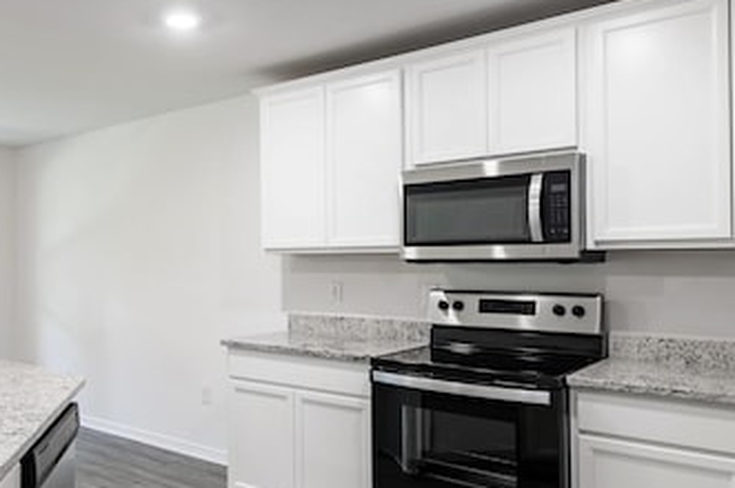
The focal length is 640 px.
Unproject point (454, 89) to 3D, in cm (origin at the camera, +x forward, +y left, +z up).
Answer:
(296, -35, 67)

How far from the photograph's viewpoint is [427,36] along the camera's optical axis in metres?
3.14

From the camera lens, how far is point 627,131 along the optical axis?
2641mm

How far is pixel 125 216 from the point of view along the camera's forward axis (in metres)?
4.62

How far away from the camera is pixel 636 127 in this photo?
2.63m

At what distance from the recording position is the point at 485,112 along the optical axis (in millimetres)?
2894

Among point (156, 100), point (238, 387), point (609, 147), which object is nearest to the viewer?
point (609, 147)

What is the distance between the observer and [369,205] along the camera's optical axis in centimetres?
316

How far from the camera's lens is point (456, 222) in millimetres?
2925

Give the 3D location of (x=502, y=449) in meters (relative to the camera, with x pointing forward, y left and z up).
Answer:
(2.54, -0.49, -0.78)

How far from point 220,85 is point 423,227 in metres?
1.61

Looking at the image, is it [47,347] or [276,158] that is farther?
[47,347]

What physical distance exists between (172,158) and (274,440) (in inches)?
86.8

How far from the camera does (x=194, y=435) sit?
419cm

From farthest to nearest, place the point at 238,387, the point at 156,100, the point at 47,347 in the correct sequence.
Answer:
1. the point at 47,347
2. the point at 156,100
3. the point at 238,387

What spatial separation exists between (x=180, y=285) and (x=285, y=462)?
1697 mm

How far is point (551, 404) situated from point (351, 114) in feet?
5.27

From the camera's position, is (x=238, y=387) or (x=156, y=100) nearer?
(x=238, y=387)

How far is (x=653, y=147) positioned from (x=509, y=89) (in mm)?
584

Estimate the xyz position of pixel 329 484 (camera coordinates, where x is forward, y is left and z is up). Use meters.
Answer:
(2.97, 0.19, -1.12)

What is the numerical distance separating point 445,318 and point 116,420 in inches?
112

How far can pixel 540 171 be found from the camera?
9.00 feet
